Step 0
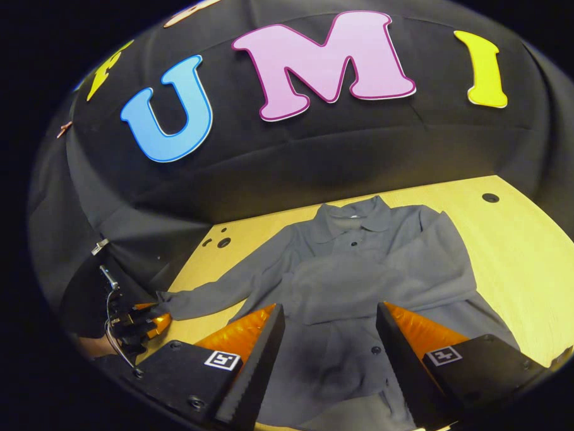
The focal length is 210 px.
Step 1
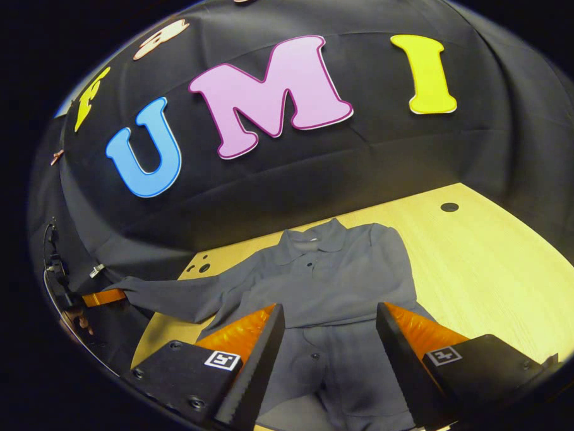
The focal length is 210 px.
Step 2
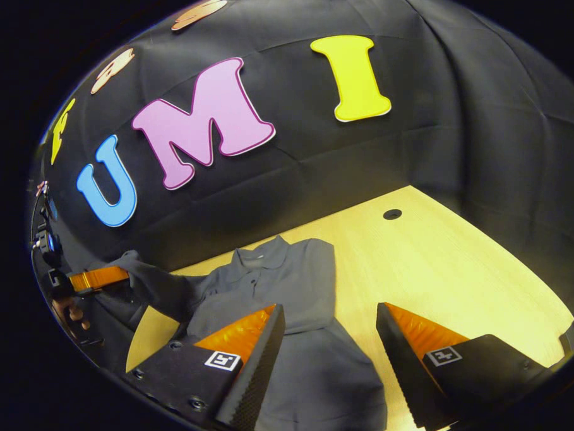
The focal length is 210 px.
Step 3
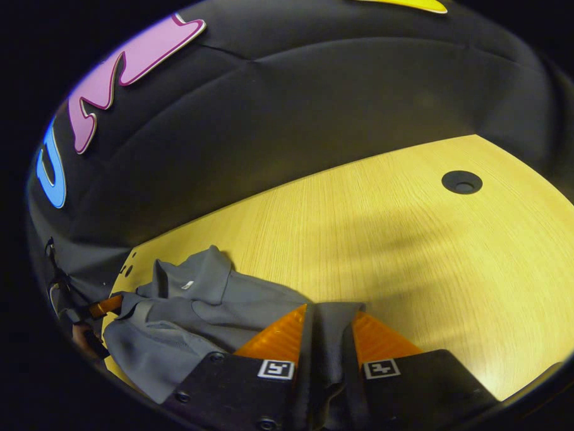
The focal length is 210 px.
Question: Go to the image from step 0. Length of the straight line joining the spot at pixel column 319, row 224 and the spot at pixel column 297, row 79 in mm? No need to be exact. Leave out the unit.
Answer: 419

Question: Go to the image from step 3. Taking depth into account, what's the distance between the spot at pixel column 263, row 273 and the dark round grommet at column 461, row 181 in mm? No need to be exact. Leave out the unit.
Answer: 258

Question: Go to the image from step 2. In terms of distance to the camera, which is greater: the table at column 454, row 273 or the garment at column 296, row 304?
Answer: garment

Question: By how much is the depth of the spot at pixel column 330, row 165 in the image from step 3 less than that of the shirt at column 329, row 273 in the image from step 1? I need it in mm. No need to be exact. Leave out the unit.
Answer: 98

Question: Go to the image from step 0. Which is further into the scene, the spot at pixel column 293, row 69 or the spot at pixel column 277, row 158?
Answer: spot at pixel column 277, row 158

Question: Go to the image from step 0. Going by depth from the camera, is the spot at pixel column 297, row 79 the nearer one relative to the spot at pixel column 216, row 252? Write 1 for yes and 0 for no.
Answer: 1

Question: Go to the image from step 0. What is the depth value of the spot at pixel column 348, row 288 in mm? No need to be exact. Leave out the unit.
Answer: 305

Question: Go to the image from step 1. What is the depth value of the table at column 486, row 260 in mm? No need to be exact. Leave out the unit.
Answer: 221

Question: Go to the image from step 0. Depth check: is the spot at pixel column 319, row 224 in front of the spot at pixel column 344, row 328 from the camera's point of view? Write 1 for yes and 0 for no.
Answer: 0

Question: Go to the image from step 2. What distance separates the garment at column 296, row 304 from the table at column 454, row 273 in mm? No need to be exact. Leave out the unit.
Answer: 282

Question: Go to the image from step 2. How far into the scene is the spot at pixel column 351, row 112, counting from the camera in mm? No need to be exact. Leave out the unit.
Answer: 440

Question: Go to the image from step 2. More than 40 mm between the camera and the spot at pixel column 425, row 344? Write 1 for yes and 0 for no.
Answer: 1

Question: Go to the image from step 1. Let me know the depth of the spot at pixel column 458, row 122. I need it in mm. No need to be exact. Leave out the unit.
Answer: 372

